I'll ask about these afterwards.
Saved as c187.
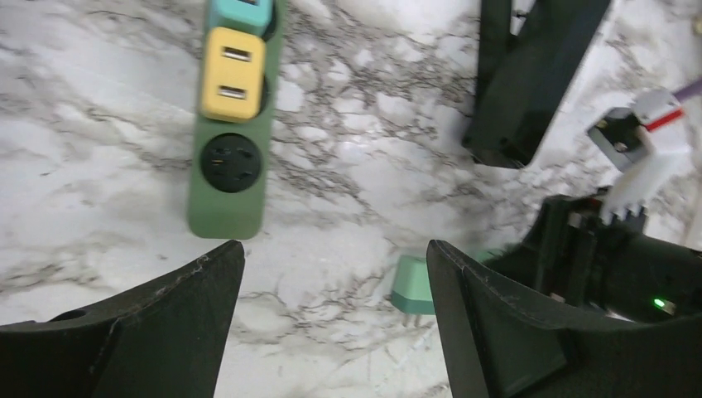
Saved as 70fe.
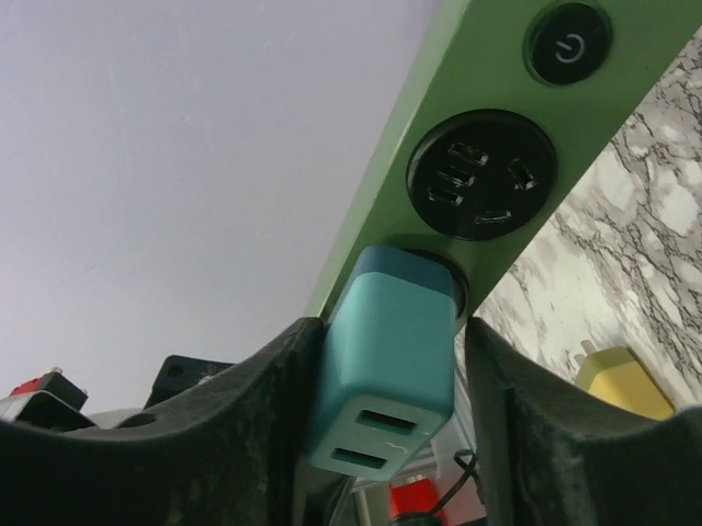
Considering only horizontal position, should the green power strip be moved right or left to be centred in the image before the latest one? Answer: Right
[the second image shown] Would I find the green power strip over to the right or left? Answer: Right
